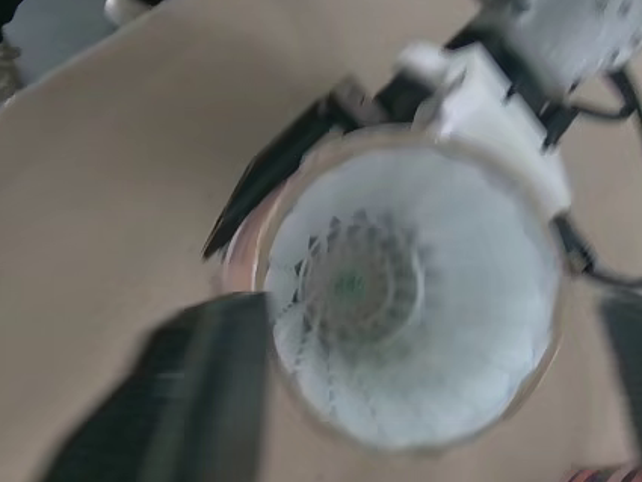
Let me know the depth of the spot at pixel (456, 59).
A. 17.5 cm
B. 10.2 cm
A. 17.5 cm
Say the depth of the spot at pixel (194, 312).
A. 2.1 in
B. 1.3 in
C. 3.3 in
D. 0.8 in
C. 3.3 in
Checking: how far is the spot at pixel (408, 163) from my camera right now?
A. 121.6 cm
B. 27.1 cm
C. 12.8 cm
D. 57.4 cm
C. 12.8 cm
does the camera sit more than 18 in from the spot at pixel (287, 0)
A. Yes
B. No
B. No
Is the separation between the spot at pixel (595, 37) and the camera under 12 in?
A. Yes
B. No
A. Yes
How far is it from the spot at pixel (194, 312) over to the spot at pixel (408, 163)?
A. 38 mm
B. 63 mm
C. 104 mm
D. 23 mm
B. 63 mm
